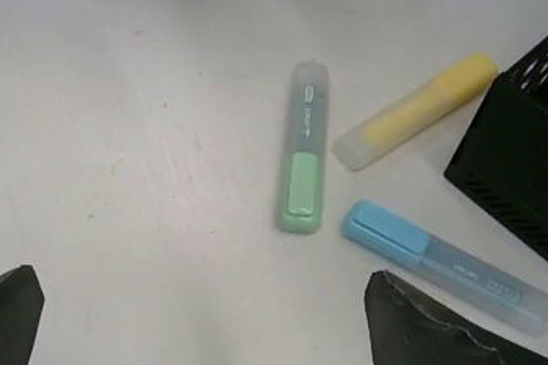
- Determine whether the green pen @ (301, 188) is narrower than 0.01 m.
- no
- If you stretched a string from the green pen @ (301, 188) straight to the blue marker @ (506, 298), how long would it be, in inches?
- about 4.8 in
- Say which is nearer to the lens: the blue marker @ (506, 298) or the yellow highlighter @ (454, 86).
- the blue marker
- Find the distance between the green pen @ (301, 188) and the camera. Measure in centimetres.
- about 34.7 cm
